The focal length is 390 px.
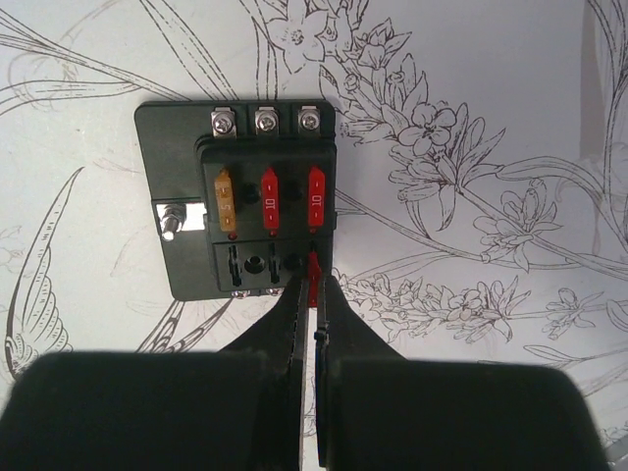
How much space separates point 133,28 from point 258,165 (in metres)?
0.059

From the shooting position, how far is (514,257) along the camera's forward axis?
0.195 m

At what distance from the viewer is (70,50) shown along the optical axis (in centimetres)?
12.4

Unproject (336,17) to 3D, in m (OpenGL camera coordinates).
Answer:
(0.006, 0.075, -0.130)

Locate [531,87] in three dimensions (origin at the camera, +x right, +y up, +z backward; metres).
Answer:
(0.085, 0.060, -0.152)

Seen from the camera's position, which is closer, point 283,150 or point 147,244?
point 283,150

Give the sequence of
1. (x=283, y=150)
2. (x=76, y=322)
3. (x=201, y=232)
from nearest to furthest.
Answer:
(x=283, y=150) < (x=201, y=232) < (x=76, y=322)

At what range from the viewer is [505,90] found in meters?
0.151

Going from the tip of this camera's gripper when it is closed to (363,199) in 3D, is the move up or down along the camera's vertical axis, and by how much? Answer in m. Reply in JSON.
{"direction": "up", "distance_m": 0.034}

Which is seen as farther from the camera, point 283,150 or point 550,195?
point 550,195

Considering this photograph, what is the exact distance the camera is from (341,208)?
0.167 metres

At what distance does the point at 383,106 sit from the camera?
0.483ft

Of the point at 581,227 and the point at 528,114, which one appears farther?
the point at 581,227

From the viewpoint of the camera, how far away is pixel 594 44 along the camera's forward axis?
147 mm

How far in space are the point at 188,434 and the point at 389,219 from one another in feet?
0.495

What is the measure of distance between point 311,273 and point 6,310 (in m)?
0.138

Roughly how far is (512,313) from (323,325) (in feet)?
0.540

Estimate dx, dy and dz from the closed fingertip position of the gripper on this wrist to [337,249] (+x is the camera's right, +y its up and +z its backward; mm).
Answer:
(15, 12, -28)

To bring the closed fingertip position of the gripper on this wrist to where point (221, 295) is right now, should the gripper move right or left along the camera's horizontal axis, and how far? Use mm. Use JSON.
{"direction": "left", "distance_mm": 37}

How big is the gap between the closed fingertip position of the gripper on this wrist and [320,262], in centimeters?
1.2

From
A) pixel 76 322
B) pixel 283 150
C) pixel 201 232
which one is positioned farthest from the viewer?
pixel 76 322

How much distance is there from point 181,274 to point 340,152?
0.274 feet

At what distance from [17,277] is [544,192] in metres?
0.236

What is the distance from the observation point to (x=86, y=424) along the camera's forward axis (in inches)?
1.20

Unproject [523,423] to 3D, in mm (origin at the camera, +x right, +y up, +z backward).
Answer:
(17, -15, -31)

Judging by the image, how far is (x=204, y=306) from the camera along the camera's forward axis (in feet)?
0.599

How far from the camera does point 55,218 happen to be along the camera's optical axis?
15.0cm
